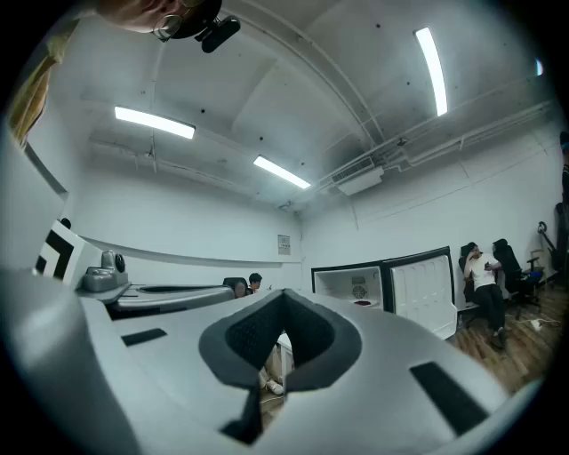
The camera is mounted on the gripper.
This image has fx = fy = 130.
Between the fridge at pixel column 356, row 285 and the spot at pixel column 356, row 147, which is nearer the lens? the fridge at pixel column 356, row 285
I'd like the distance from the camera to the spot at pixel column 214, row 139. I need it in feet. about 5.8ft
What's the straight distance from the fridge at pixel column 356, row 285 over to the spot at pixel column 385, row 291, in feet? about 1.0ft
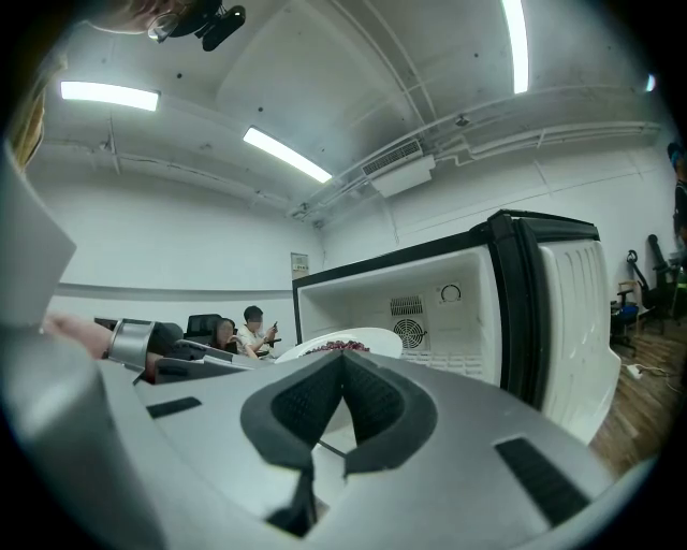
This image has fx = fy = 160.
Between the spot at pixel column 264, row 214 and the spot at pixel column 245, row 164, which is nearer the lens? the spot at pixel column 245, row 164
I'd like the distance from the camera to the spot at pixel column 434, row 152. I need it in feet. about 5.9ft
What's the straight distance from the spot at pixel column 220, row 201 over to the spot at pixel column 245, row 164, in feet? about 2.4ft
